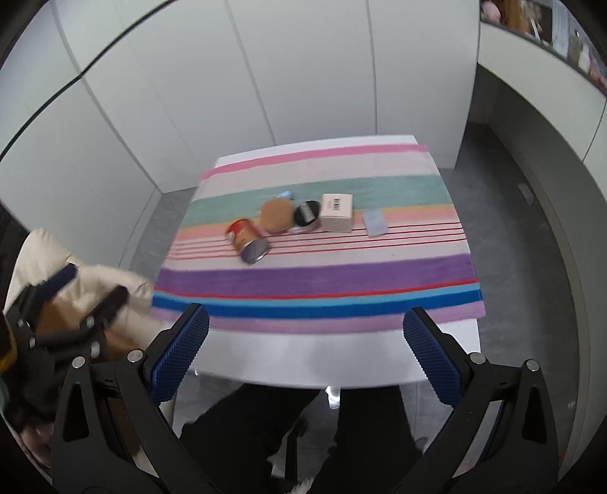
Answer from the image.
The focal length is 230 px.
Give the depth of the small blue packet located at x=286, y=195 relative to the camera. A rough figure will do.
45 centimetres or so.
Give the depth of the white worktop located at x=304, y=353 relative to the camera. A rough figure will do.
30 centimetres or so.
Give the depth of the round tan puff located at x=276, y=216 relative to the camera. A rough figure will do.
40 centimetres or so.
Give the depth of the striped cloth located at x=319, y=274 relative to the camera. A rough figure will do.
37 centimetres or so.
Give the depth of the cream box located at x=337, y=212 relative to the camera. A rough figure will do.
37 centimetres or so.
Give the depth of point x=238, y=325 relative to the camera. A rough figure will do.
34 centimetres or so.
